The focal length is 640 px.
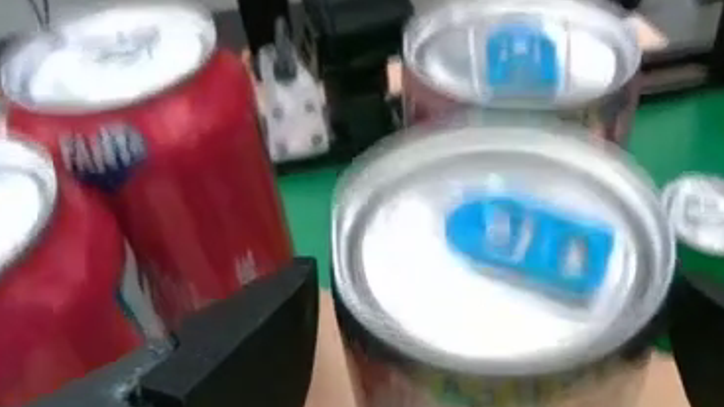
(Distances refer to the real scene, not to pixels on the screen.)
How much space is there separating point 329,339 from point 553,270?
17.2 centimetres

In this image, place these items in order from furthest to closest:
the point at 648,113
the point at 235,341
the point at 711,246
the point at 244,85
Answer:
the point at 648,113, the point at 711,246, the point at 244,85, the point at 235,341

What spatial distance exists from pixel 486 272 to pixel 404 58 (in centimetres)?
6.7

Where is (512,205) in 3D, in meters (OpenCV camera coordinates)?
(0.023, 0.000, 0.093)

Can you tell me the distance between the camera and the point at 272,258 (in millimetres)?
209

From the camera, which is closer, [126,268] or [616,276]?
[616,276]

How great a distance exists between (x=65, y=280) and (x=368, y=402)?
6.9cm

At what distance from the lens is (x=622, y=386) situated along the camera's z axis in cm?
8.4

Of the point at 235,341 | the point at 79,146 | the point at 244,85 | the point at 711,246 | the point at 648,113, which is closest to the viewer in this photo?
the point at 235,341

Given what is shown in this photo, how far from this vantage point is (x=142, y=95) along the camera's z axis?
161mm

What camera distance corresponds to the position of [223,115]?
174 millimetres

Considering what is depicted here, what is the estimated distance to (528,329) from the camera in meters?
0.080

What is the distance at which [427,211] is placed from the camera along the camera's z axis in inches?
3.78

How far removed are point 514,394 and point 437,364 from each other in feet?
0.034

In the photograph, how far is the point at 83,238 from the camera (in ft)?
0.450

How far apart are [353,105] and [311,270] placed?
1.495 ft

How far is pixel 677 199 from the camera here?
310 mm

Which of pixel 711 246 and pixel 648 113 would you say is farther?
pixel 648 113

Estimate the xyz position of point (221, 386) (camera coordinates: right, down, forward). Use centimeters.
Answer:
(-1.5, 2.0, 7.1)

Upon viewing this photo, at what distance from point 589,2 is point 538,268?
0.082 metres

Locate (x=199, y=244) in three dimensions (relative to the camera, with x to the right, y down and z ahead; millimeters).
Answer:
(-44, 11, 183)

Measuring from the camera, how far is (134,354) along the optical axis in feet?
0.245

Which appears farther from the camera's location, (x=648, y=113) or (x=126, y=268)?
(x=648, y=113)
